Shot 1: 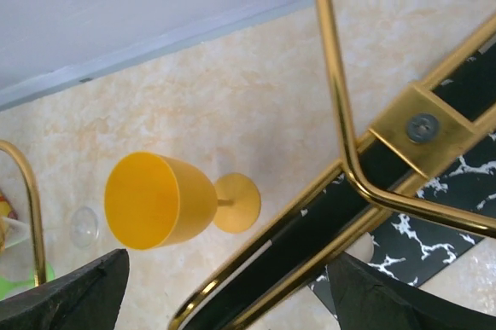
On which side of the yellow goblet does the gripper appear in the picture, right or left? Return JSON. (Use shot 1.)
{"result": "right"}
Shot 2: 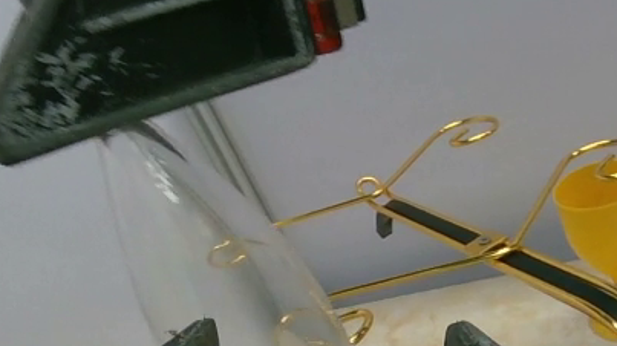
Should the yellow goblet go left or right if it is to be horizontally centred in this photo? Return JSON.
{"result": "left"}
